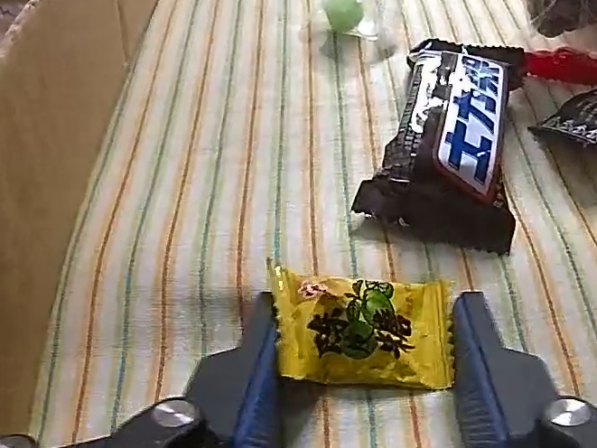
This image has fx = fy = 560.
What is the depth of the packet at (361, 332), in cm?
12.0
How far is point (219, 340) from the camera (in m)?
0.119
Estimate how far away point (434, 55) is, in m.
0.173
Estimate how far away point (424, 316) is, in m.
0.120
